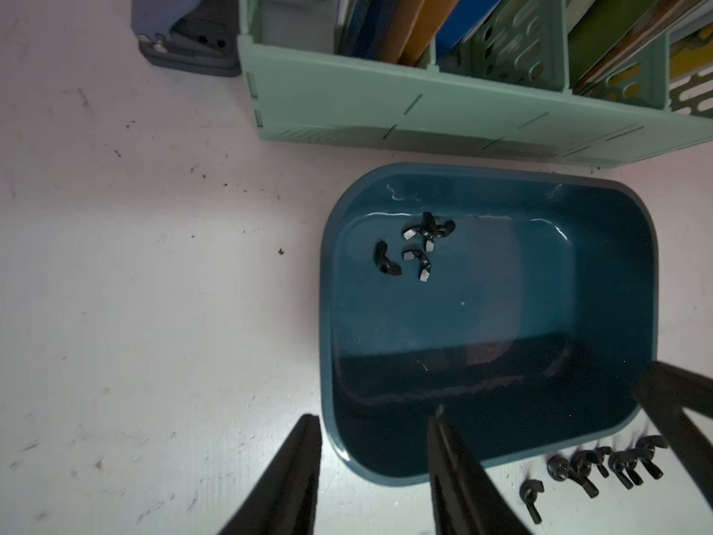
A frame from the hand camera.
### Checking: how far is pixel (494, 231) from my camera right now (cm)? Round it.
About 24 cm.

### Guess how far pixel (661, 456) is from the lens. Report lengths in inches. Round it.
About 12 in.

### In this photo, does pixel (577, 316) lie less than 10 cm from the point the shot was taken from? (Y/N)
N.

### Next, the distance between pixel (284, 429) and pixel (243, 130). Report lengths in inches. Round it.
About 7 in.

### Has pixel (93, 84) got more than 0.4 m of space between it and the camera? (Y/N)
N.

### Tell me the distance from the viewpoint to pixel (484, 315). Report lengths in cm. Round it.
About 24 cm.

